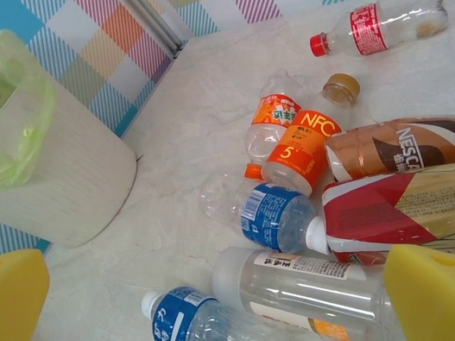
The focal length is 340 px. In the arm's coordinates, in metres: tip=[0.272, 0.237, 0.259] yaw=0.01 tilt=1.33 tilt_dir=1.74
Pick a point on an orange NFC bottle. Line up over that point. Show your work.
Orange NFC bottle: pixel (296, 165)
Where the gripper would land: below the picture
Gap right in the picture: about -0.020 m
Gap up in the picture: about 0.191 m
Picture right, in the arm's axes = (cos(yaw), sin(yaw)) = (cos(0.01), sin(0.01)) = (1.000, 0.010)
Picture up, in the arm's axes = (-sin(yaw), cos(yaw)) = (-0.010, 1.000)
Move = gap right * picture right + gap up * picture up = -0.020 * (1.000, 0.010) + 0.191 * (-0.010, 1.000) = (-0.022, 0.191) m
New position = tip + move = (0.272, 0.237) + (-0.022, 0.191) = (0.250, 0.428) m
Length of the move = sqrt((-0.022)^2 + 0.191^2) = 0.192 m
Lined up before moving (within 0.02 m)? 0.192 >= 0.02, so no
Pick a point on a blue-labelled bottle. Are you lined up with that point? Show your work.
Blue-labelled bottle: pixel (274, 215)
Where the gripper would land: below the picture
Gap right in the picture: about -0.052 m
Gap up in the picture: about 0.140 m
Picture right, in the arm's axes = (cos(yaw), sin(yaw)) = (cos(0.01), sin(0.01)) = (1.000, 0.010)
Picture up, in the arm's axes = (-sin(yaw), cos(yaw)) = (-0.010, 1.000)
Move = gap right * picture right + gap up * picture up = -0.052 * (1.000, 0.010) + 0.140 * (-0.010, 1.000) = (-0.053, 0.139) m
New position = tip + move = (0.272, 0.237) + (-0.053, 0.139) = (0.219, 0.376) m
Length of the move = sqrt((-0.053)^2 + 0.139^2) = 0.149 m
Lined up (within 0.02 m)? 0.149 >= 0.02, so no
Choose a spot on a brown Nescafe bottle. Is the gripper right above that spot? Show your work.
Brown Nescafe bottle: pixel (404, 144)
Where the gripper would land: below the picture
Gap right in the picture: about 0.076 m
Gap up in the picture: about 0.165 m
Picture right, in the arm's axes = (cos(yaw), sin(yaw)) = (cos(0.01), sin(0.01)) = (1.000, 0.010)
Picture up, in the arm's axes = (-sin(yaw), cos(yaw)) = (-0.010, 1.000)
Move = gap right * picture right + gap up * picture up = 0.076 * (1.000, 0.010) + 0.165 * (-0.010, 1.000) = (0.074, 0.166) m
New position = tip + move = (0.272, 0.237) + (0.074, 0.166) = (0.346, 0.403) m
Length of the move = sqrt(0.074^2 + 0.166^2) = 0.182 m
Lined up (within 0.02 m)? 0.182 >= 0.02, so no
